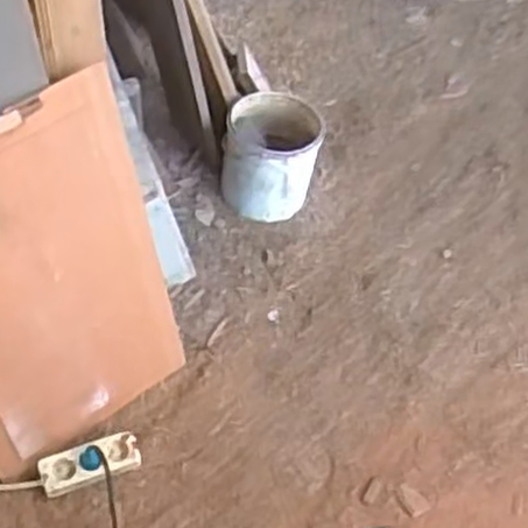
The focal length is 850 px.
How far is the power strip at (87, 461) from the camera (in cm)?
133.5
